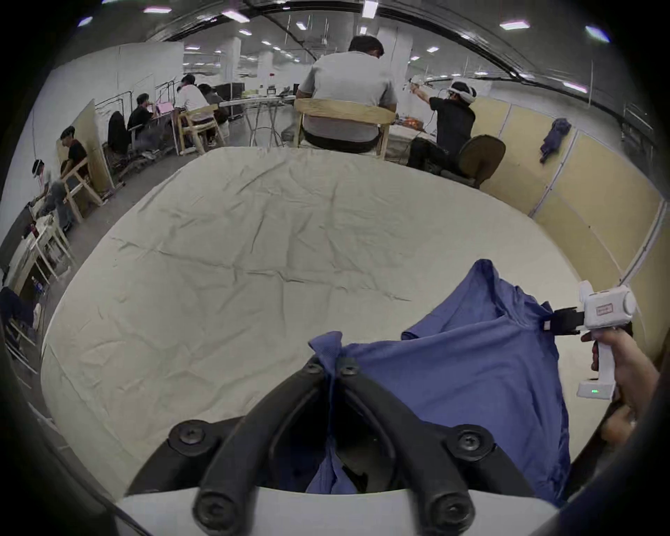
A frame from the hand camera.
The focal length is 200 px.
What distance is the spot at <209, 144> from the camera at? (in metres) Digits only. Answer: 2.310
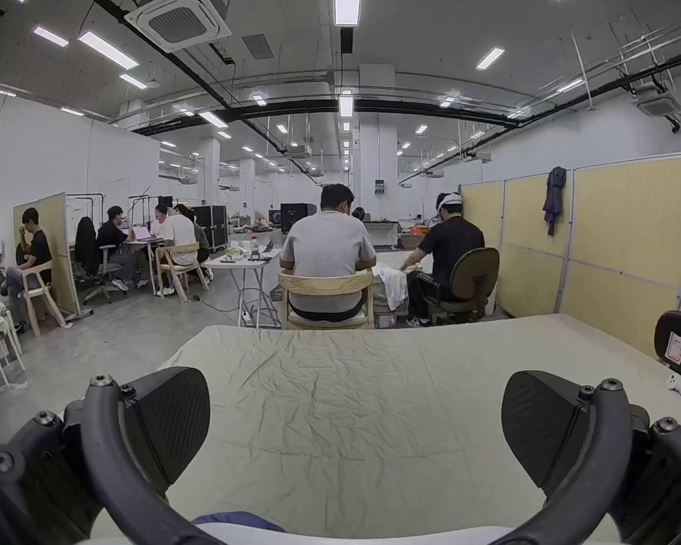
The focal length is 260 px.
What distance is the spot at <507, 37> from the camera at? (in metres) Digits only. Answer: 3.271
